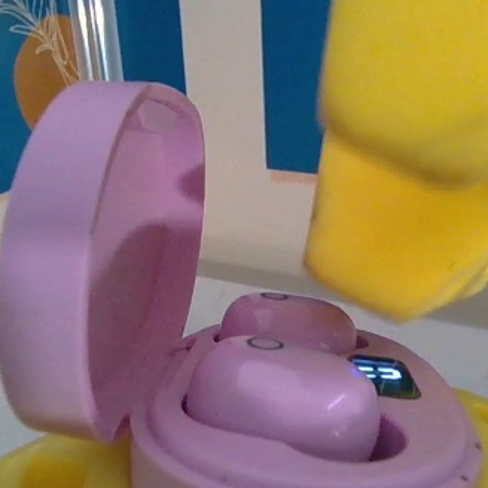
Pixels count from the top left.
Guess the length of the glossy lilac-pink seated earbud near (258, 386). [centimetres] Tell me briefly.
Roughly 2.0 cm at its longest.
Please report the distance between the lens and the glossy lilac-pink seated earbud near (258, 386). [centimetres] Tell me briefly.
Close to 5.8 cm.
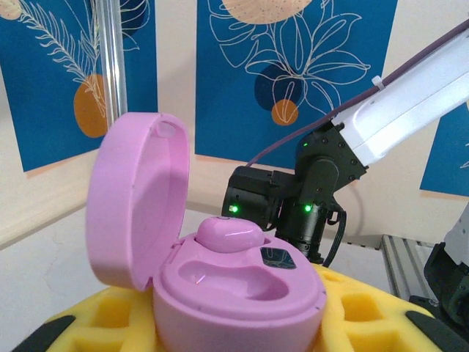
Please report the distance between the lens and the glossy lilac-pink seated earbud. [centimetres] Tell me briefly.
Close to 8.5 cm.
